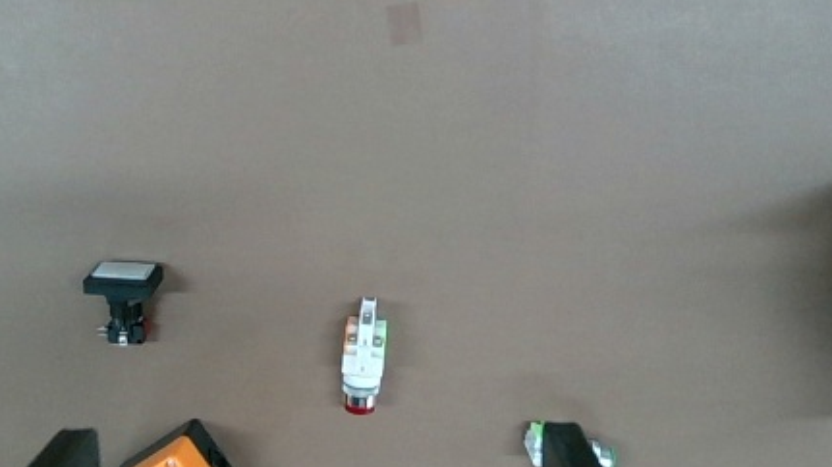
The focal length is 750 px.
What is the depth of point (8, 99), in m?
0.560
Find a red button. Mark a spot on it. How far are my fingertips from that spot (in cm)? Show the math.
Where the fingertips would meet: at (325, 443), depth ≈ 16.4 cm
Red button: at (361, 357), depth ≈ 54.2 cm
Ahead = object depth − fingertip depth = 54.2 − 16.4 = 37.8 cm
Right of the fingertips ≈ 0.2 cm
Down from the fingertips ≈ 8.0 cm
Straight-line distance = √(ahead² + right² + down²) = √(37.8² + 0.2² + 8.0²) = 38.6 cm
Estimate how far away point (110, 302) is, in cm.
55.2
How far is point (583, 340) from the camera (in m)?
0.573
